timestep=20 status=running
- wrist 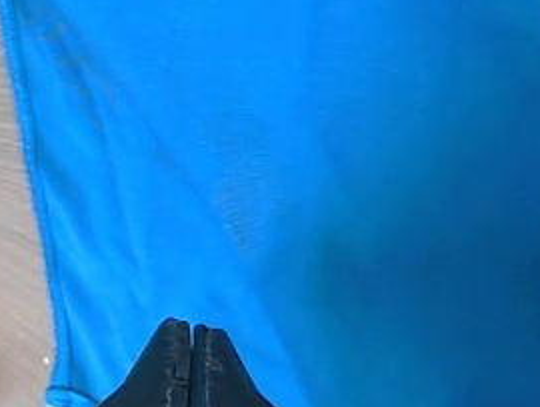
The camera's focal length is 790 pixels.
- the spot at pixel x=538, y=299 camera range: 0.13 meters.
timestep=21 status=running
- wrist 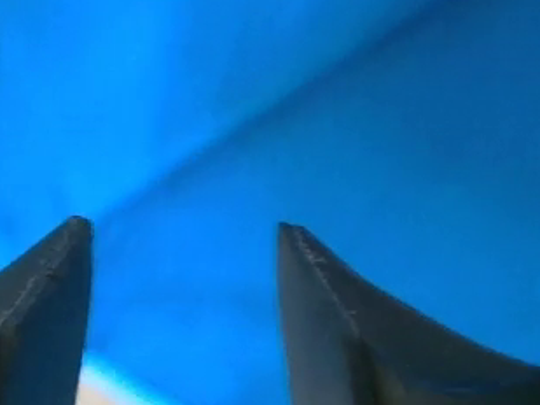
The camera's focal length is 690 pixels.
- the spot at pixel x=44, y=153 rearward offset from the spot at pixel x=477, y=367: 0.16 meters.
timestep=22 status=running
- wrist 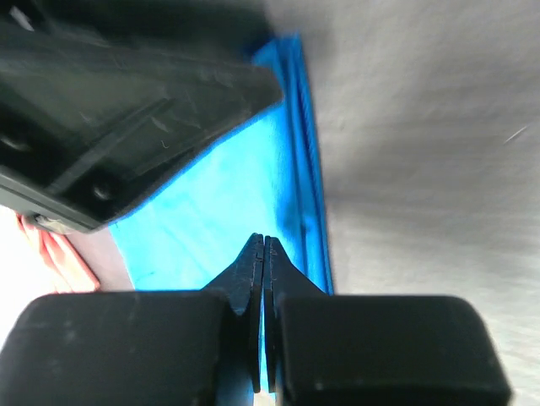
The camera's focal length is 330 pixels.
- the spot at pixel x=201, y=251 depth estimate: 0.24 meters.
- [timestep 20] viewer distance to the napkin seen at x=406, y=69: 0.14 meters.
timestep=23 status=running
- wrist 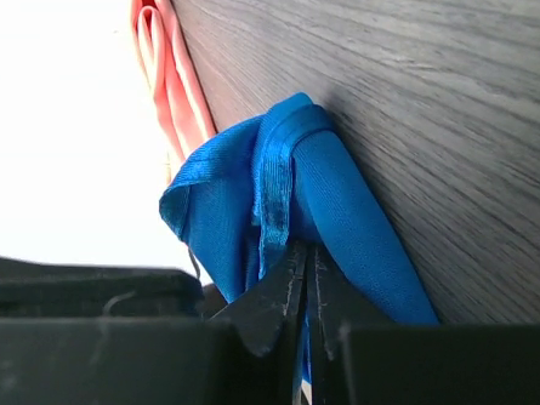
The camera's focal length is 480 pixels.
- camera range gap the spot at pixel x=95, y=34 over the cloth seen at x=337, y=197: 0.53 meters.
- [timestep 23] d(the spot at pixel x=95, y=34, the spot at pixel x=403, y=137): 0.63 meters.
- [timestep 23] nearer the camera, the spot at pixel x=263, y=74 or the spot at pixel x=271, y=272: The spot at pixel x=271, y=272.
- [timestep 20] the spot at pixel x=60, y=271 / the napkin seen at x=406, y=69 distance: 0.20 meters.
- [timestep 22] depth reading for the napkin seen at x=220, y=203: 0.20 meters.
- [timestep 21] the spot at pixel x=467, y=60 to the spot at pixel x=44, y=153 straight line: 0.14 meters.
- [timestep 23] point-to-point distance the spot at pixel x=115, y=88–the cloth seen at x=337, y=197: 0.63 meters.
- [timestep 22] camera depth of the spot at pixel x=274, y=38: 0.13 meters.
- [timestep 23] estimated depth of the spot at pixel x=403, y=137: 0.10 meters.
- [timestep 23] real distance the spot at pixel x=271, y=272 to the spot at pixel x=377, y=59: 0.05 meters.
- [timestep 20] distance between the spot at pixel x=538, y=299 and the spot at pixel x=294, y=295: 0.07 meters.
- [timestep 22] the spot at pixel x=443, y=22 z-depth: 0.10 meters.
